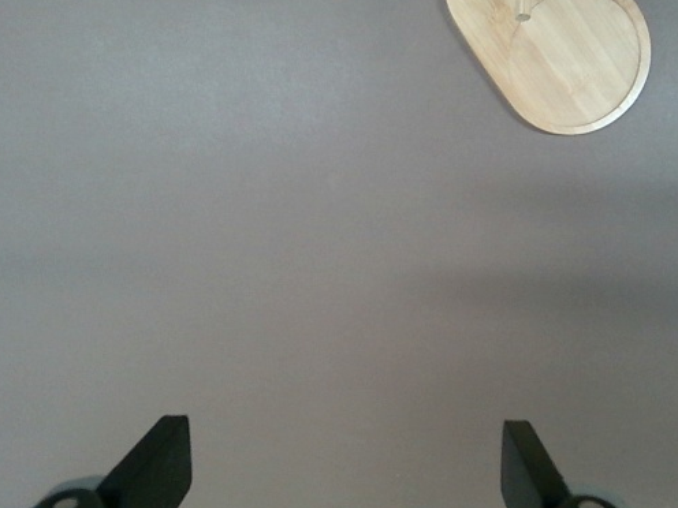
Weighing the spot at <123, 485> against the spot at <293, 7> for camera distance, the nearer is the spot at <123, 485>.
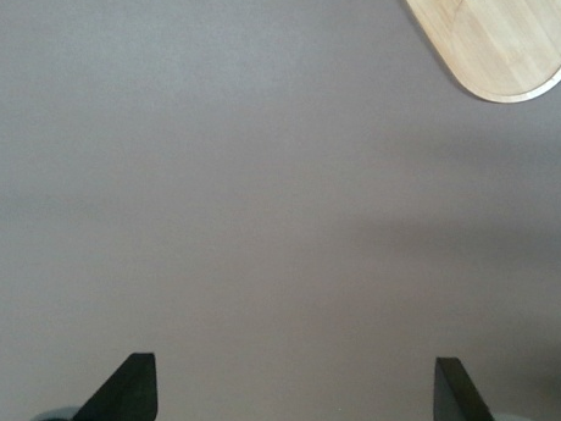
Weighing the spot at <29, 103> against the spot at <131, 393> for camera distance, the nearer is the spot at <131, 393>.
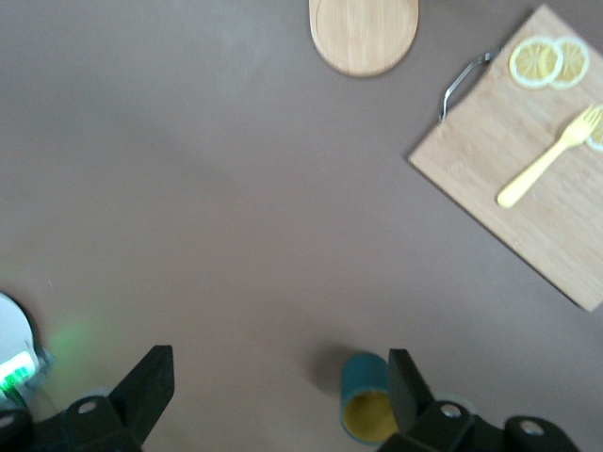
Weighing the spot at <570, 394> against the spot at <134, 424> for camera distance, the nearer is the spot at <134, 424>.
